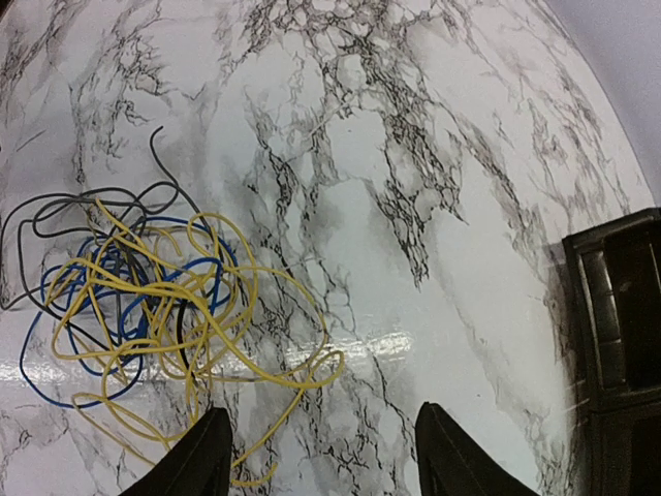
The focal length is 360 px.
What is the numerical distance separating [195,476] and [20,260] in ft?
0.658

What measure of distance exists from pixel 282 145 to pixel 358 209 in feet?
0.208

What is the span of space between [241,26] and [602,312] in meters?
0.339

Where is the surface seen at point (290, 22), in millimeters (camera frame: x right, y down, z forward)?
(-26, -186, 257)

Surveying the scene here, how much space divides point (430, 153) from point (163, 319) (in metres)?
0.199

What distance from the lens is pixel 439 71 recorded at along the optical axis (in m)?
0.262

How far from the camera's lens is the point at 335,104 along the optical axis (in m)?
0.235

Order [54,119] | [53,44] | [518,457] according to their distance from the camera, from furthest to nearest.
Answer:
[53,44], [54,119], [518,457]

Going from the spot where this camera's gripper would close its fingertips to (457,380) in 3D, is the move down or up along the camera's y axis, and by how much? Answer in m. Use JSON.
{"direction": "down", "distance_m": 0.028}

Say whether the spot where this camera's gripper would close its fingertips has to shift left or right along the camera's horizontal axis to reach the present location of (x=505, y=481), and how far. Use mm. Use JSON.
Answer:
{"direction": "right", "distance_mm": 36}

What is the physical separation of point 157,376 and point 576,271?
0.262m

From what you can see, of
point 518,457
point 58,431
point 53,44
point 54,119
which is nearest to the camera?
point 58,431

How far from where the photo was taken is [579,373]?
20.2cm

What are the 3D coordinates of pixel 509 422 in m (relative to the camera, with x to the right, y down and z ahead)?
(0.120, 0.112, 0.187)

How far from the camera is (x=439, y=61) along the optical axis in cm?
26.7

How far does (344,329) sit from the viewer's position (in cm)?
19.1

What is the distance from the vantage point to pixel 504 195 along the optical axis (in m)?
0.234

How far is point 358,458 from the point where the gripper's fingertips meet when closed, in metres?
0.103

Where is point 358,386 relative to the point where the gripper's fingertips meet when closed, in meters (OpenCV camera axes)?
(0.019, 0.025, 0.089)

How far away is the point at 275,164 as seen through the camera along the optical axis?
0.705ft

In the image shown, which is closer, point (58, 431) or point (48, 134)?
point (58, 431)

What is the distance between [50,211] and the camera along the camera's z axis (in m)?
0.185

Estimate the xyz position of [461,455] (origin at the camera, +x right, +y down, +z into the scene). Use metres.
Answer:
(0.031, 0.046, 0.066)

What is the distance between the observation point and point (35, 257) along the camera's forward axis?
175 millimetres

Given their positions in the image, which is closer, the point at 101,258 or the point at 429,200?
the point at 101,258

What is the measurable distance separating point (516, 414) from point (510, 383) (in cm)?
2.2

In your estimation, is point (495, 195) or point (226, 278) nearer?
point (226, 278)
